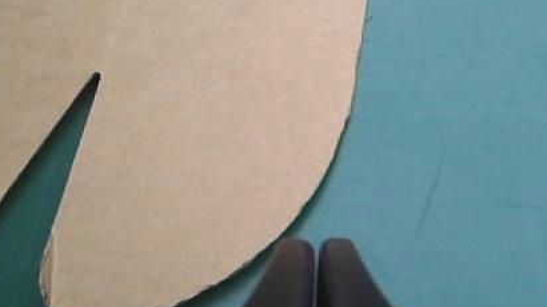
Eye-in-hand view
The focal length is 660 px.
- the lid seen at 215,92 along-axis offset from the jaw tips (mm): 136
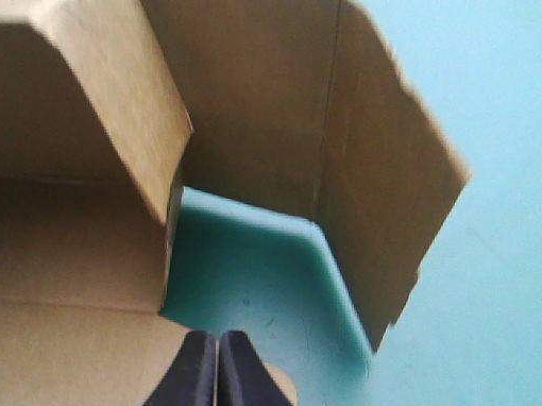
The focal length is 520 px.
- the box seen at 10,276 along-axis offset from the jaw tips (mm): 241
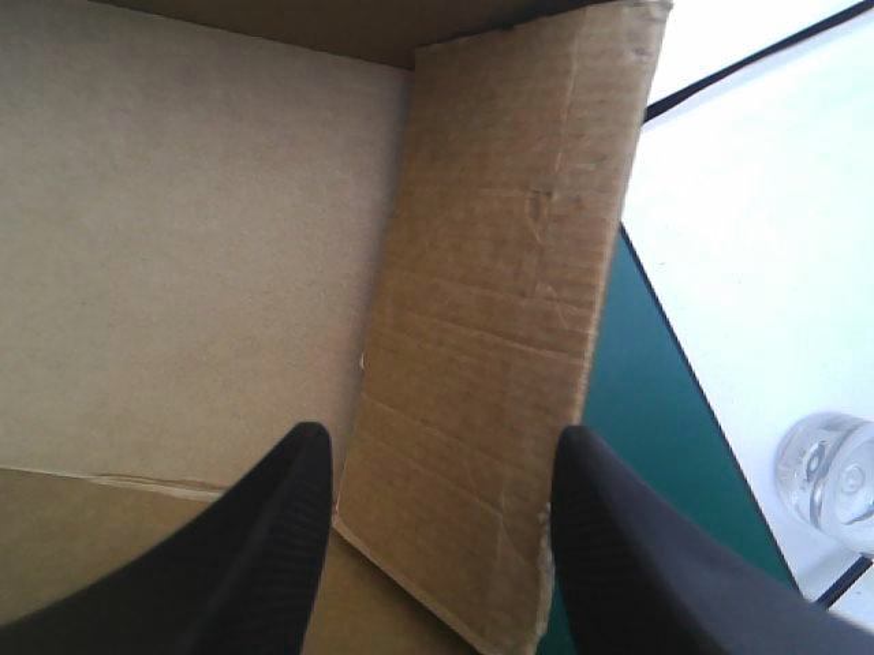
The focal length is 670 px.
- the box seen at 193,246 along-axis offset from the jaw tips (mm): 154
